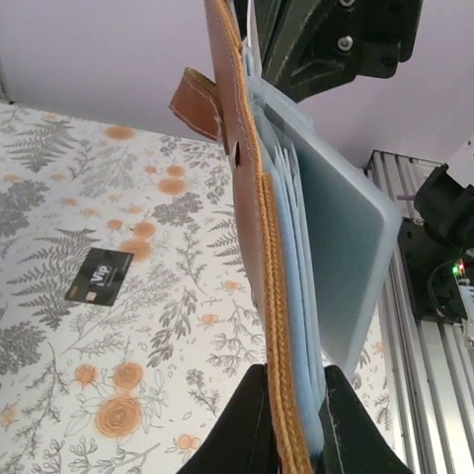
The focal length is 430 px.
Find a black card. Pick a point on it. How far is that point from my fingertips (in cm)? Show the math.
Where the fingertips would meet: at (296, 390), depth ≈ 9.5 cm
Black card: at (98, 276), depth ≈ 50.0 cm
Ahead = object depth − fingertip depth = 50.0 − 9.5 = 40.5 cm
Right of the fingertips ≈ -22.5 cm
Down from the fingertips ≈ 1.3 cm
Straight-line distance = √(ahead² + right² + down²) = √(40.5² + (-22.5)² + 1.3²) = 46.3 cm
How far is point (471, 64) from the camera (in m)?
0.737
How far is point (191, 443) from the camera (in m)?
0.381
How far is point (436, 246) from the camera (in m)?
0.560
